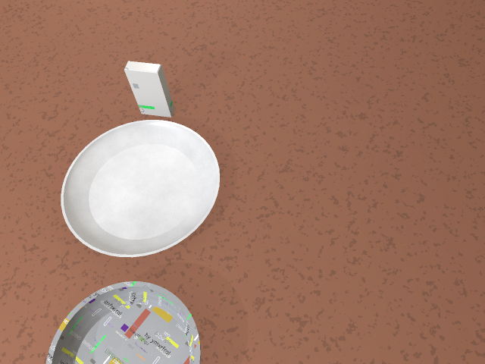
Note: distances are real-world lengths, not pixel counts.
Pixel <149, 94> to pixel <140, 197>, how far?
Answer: 0.103 m
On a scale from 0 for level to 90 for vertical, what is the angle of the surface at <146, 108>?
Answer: 90 deg
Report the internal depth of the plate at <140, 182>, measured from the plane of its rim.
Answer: 0.012 m
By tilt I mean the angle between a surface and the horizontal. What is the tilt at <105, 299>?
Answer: 76 deg
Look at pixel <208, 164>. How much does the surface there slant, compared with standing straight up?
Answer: 58 deg
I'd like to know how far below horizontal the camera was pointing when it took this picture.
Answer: 58 deg
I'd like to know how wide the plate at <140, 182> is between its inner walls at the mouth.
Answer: 0.141 m
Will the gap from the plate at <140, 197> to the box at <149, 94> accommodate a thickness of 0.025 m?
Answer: No
